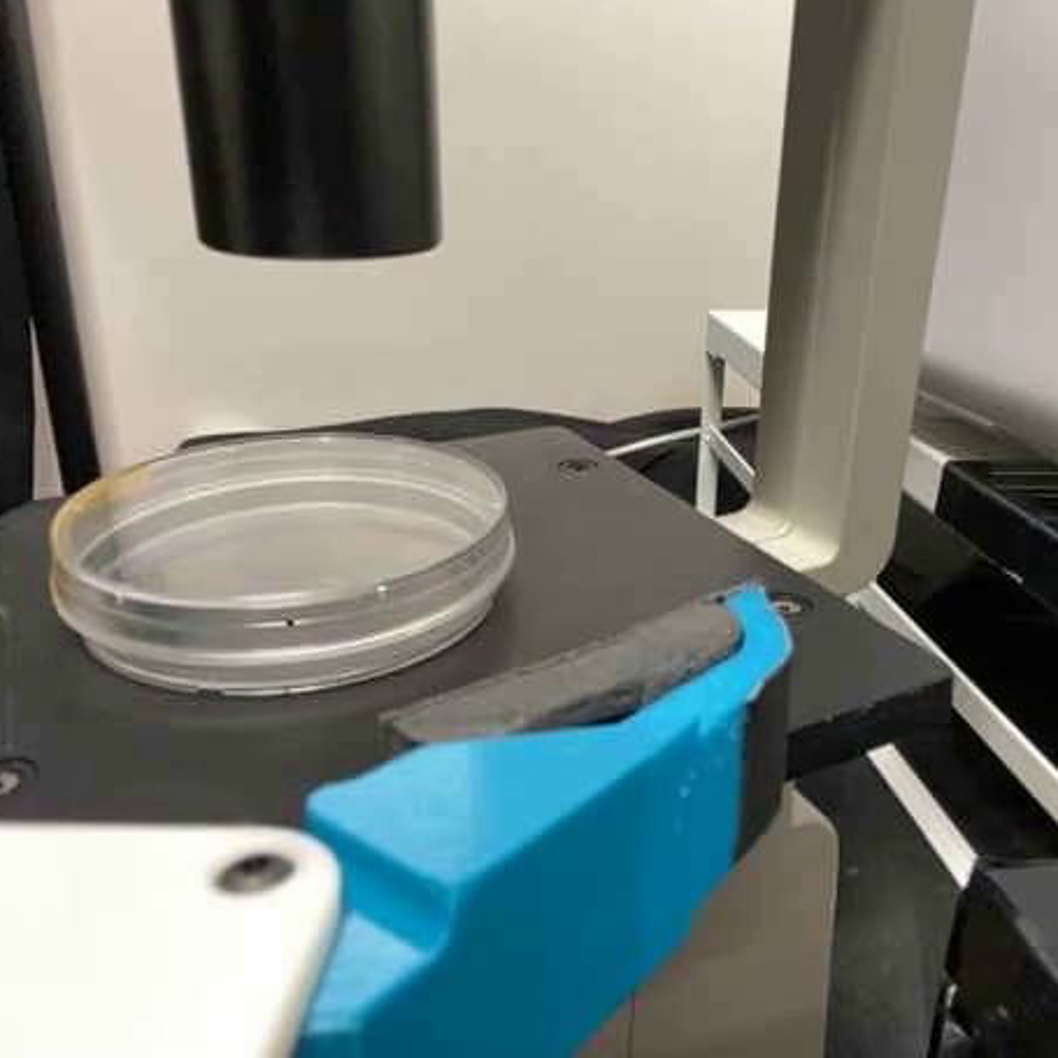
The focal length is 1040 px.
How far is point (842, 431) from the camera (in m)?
0.278
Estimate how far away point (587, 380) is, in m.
1.098
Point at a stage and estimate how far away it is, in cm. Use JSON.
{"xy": [640, 526], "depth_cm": 28.4}
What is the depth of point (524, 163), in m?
1.005
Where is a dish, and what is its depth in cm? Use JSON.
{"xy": [287, 559], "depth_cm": 24.6}
